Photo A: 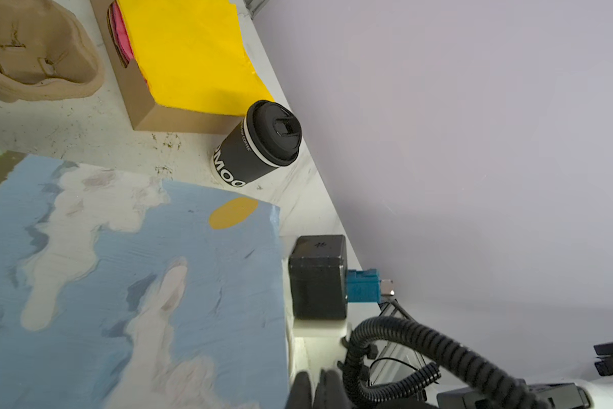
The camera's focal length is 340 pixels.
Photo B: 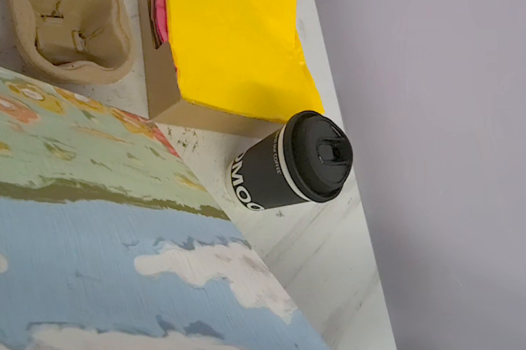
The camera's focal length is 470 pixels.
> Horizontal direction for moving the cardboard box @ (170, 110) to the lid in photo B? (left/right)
right
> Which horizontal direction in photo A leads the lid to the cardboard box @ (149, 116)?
left
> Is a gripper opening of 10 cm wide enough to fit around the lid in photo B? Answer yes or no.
yes
